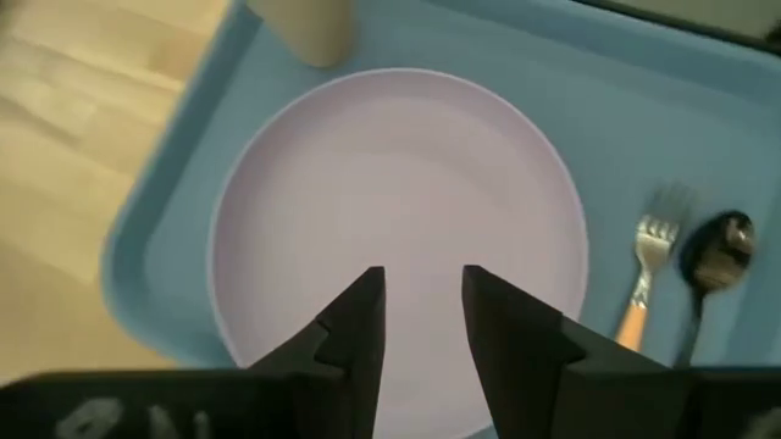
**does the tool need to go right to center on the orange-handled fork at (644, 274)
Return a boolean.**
true

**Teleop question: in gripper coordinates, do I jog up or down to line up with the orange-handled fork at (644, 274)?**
It's down in the gripper's frame.

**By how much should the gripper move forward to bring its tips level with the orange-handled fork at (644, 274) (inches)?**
Estimated 5.5 inches.

